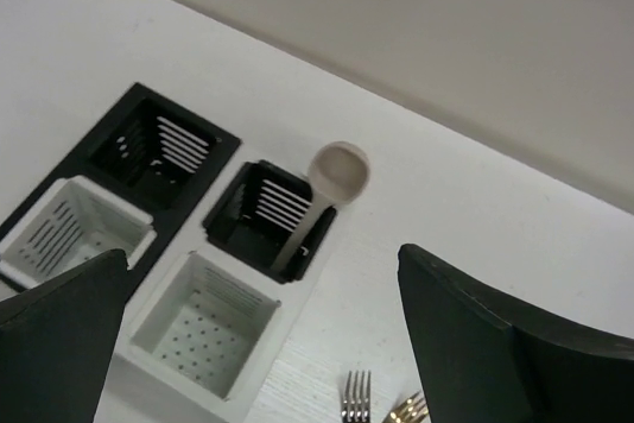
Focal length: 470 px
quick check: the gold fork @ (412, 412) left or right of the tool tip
Right.

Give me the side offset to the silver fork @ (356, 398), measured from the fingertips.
7.8 cm right.

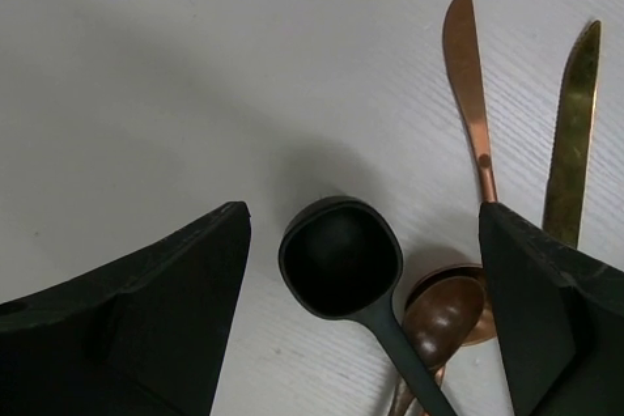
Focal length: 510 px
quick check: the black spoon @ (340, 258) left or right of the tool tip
Left.

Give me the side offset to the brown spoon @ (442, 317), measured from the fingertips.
3.1 cm right.

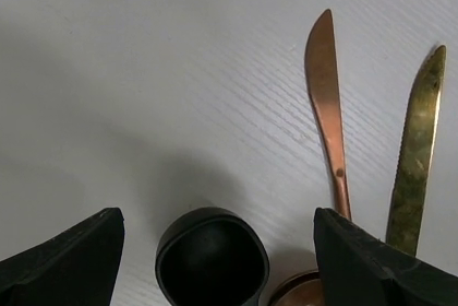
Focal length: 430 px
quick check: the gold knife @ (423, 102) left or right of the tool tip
Right.

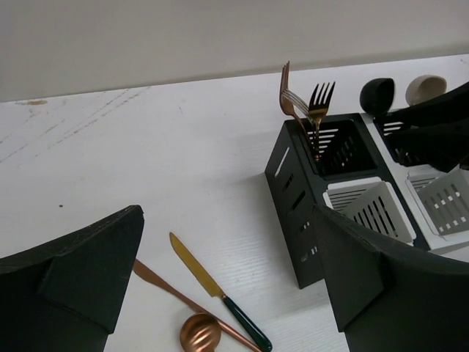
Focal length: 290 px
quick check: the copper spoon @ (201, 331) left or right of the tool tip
Left.

